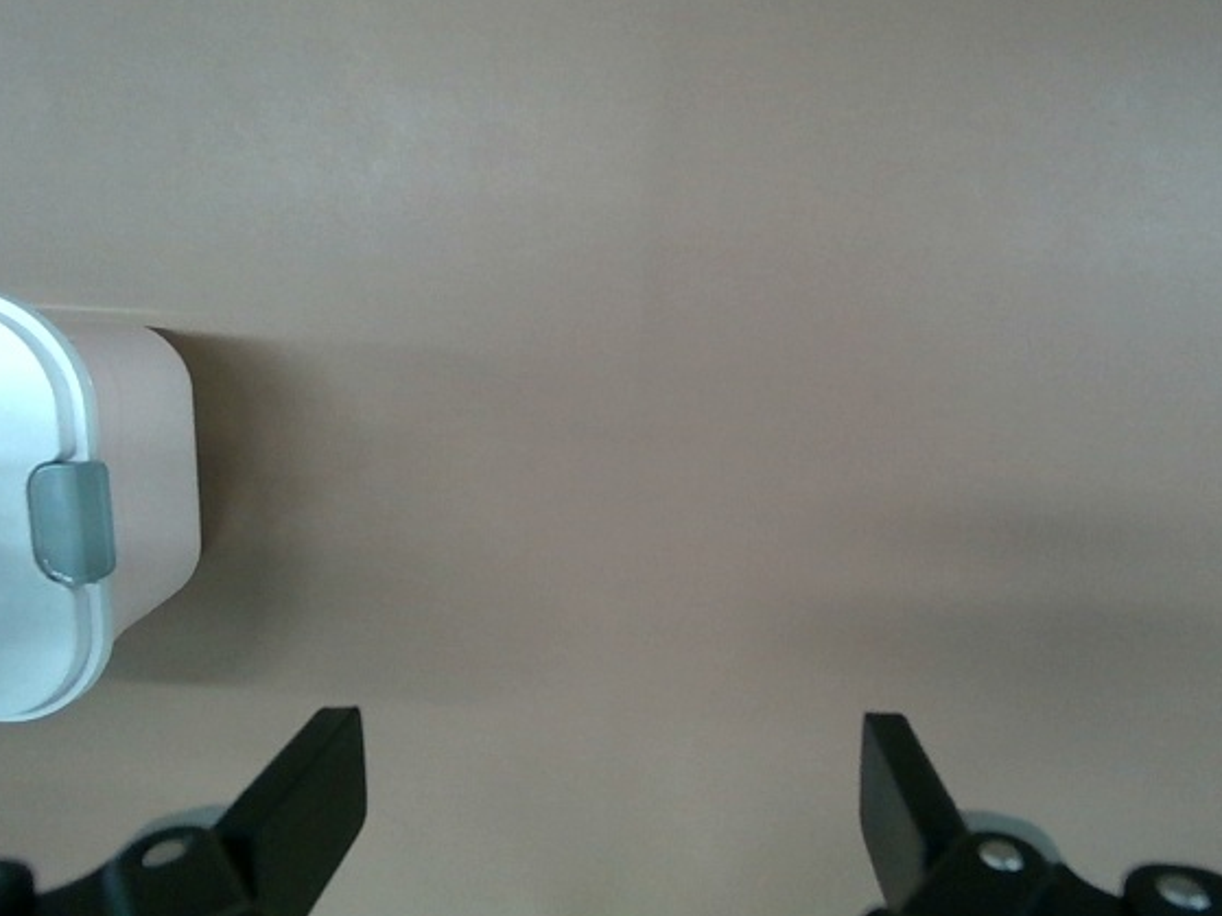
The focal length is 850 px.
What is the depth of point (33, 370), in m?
0.424
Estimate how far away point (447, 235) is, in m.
0.556
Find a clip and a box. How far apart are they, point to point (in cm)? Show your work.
Clip: at (68, 519), depth ≈ 42.1 cm
Box: at (20, 556), depth ≈ 42.9 cm
Offset across the image ≈ 3.7 cm
Depth offset = 42.9 − 42.1 = 0.8 cm
Total distance = √(offset across the image² + depth offset²) = √(3.7² + 0.8²) = 3.8 cm
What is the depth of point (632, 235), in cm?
55.2
